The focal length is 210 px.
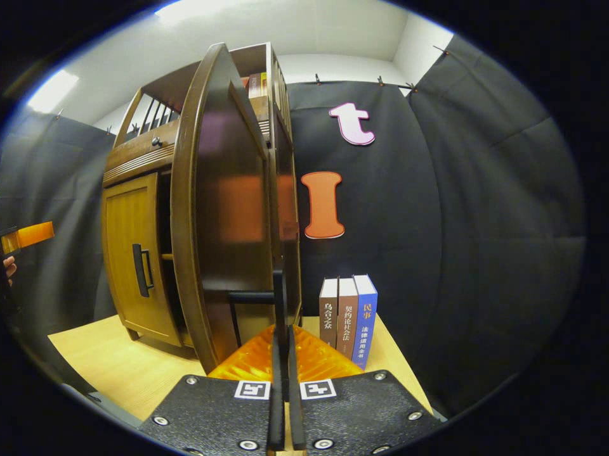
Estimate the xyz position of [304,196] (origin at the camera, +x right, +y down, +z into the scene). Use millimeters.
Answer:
(3, -149, 842)

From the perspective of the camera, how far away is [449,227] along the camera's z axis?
2.403 ft

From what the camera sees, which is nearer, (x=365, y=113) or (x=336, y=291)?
(x=336, y=291)

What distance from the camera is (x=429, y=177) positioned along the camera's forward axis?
783 millimetres

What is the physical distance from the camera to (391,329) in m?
0.794

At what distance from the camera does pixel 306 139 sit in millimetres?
855

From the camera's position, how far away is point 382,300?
810 mm

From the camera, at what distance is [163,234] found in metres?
0.417

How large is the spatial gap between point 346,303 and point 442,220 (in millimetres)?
694

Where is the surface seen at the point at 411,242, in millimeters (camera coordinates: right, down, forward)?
(469, 69, 796)

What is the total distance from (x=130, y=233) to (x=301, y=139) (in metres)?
0.807

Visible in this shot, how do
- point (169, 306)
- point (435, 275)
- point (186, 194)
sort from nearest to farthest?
point (186, 194) < point (169, 306) < point (435, 275)

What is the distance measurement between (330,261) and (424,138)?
83.4 centimetres

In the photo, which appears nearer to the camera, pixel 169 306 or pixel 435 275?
pixel 169 306

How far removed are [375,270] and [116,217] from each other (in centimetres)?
97.3

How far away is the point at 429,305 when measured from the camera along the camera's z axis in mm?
759

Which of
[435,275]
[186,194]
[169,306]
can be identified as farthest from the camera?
[435,275]

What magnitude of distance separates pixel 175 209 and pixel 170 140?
1.531 feet

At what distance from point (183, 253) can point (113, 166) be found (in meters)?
0.645

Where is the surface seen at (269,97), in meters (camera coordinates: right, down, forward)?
(-0.066, -0.342, 0.369)

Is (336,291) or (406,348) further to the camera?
(406,348)

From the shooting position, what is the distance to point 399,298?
2.609 feet

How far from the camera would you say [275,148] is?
37.0 centimetres
